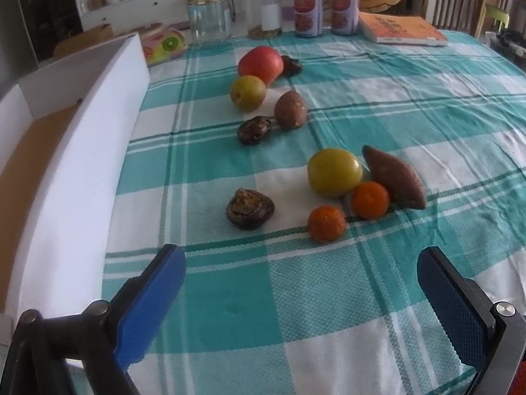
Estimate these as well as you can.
From the camera's view, can you rule out the smooth yellow-green fruit at column 335, row 170 being to the left of the wrinkled dark fruit at column 248, row 210?
(A) yes (B) no
-> (A) yes
Scanning the image left to right, which of the smooth yellow-green fruit at column 335, row 170 or the wrinkled dark fruit at column 248, row 210 would the arm reach last?
(A) the smooth yellow-green fruit (B) the wrinkled dark fruit
-> (A) the smooth yellow-green fruit
If the robot collected items in top-down order as shown in the photo, which of the wrinkled dark fruit at column 248, row 210 or the red apple would be collected earlier?
(A) the red apple (B) the wrinkled dark fruit
-> (A) the red apple
Were both items moved onto the same ray from the camera without changing their distances, which would be the occluded one, the smooth yellow-green fruit at column 335, row 170 or the red apple?
(A) the smooth yellow-green fruit (B) the red apple
-> (B) the red apple
If someone said the red apple is farther from the camera than the wrinkled dark fruit at column 248, row 210, would they be wrong or right?
(A) right (B) wrong
-> (A) right
